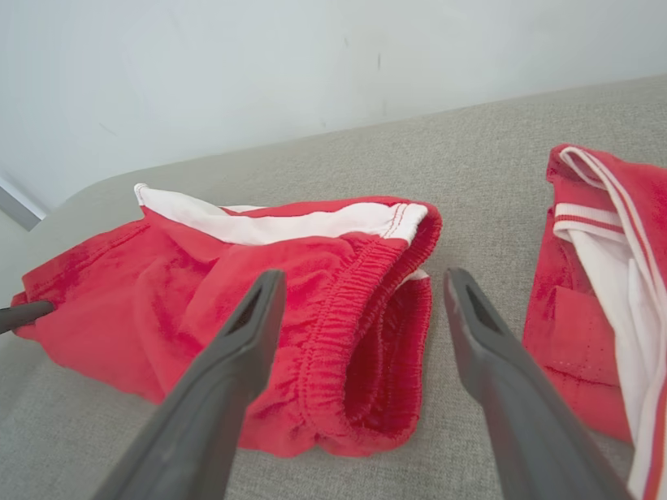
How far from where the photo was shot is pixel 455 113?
0.319 metres

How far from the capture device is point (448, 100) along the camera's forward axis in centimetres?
47.4

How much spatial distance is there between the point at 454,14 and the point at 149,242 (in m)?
0.372

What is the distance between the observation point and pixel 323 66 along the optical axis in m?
0.507

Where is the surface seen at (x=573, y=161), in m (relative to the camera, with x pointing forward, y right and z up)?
(0.157, 0.101, 0.038)

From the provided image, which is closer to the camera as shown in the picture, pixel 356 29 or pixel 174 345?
pixel 174 345

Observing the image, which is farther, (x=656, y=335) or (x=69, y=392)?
(x=69, y=392)

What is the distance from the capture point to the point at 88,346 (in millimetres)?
248

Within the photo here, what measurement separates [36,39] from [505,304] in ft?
2.674

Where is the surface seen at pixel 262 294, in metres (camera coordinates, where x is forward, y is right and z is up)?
(0.095, -0.016, -0.010)

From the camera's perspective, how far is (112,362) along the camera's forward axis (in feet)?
0.775

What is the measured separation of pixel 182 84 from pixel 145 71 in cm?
6.2

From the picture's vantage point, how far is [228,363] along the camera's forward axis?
3.08 inches

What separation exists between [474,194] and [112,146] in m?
0.779

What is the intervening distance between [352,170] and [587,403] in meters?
0.221

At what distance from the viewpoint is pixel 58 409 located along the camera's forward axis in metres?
0.265

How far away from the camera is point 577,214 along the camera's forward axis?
0.497 feet

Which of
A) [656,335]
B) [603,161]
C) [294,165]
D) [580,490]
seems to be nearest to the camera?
[580,490]

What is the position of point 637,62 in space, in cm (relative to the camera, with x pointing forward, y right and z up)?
(36.5, 31.1, 19.4)

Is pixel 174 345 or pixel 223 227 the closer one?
pixel 174 345

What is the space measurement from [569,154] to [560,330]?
7.5cm

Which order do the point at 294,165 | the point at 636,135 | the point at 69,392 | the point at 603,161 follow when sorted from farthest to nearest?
the point at 294,165
the point at 69,392
the point at 636,135
the point at 603,161

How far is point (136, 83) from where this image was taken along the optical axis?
0.648m
